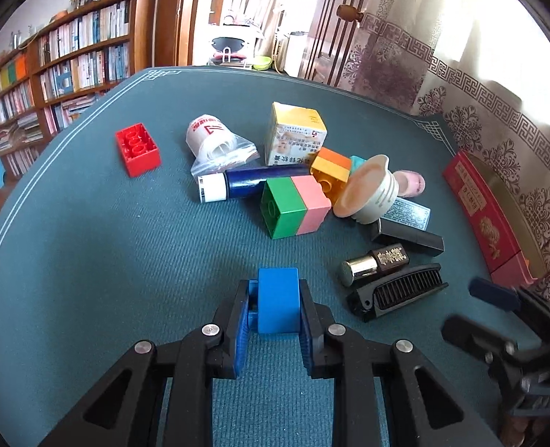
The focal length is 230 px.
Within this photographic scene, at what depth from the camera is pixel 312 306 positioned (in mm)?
92

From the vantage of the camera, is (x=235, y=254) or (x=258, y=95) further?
(x=258, y=95)

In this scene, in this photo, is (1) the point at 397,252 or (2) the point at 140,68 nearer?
(1) the point at 397,252

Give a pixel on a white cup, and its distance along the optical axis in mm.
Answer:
[366,190], 152 mm

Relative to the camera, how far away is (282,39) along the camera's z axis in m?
3.08

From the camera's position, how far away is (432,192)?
25.6 centimetres

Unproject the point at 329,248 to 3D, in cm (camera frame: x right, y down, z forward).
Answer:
(4.1, 1.9, 16.6)

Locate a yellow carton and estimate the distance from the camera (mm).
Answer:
(296, 139), 181 mm

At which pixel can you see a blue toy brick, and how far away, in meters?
[278,303], 0.095 meters

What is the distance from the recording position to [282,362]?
0.11m

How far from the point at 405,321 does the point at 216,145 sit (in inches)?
7.98

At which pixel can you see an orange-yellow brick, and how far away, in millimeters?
(329, 170), 175 millimeters

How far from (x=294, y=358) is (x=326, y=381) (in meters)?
0.03

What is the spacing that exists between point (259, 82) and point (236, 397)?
1.458 ft

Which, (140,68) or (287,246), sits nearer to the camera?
(287,246)

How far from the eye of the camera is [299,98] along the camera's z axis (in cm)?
34.1

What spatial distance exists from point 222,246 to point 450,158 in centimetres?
49.4

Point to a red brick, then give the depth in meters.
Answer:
(137,150), 0.168 meters

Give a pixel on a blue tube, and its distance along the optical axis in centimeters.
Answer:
[252, 181], 16.0 centimeters

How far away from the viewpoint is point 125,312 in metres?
0.11

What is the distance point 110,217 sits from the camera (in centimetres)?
14.4

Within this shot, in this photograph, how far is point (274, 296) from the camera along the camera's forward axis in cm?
9.7

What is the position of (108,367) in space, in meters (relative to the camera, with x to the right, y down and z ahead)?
(-0.096, 0.083, 0.083)
